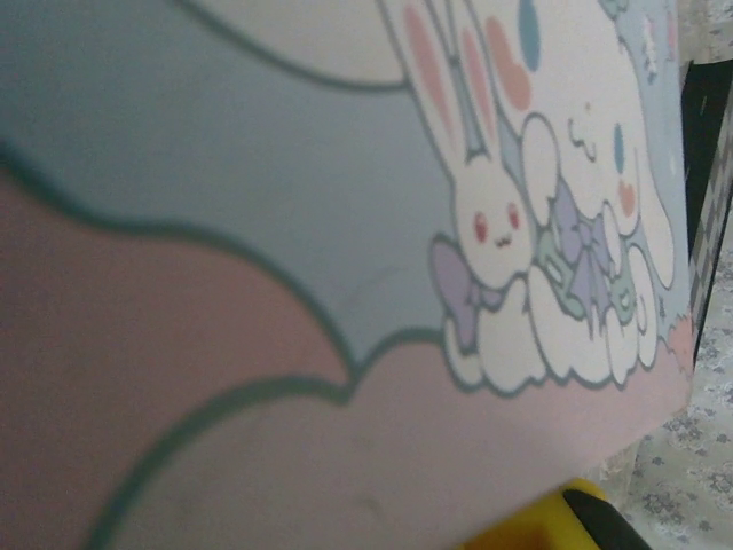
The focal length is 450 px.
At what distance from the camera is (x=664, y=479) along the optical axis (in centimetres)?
62.3

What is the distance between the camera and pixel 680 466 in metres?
0.617

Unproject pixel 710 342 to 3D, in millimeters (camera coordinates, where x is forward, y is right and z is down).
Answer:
(637, 485, 95)

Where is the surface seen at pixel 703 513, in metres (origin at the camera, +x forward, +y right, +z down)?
(0.588, 0.438, 0.315)

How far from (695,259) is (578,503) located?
19.12 inches

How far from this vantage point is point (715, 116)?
0.444 metres

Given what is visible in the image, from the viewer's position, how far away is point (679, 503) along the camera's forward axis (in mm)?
606

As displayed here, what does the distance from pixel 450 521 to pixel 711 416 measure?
2.422ft

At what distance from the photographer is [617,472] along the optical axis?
0.514m

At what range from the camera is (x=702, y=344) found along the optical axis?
2.110ft

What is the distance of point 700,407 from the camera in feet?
2.042

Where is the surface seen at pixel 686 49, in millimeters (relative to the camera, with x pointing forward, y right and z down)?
(460, 325, -233)

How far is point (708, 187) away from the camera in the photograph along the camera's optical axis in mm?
436

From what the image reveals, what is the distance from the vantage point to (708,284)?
1.754 feet
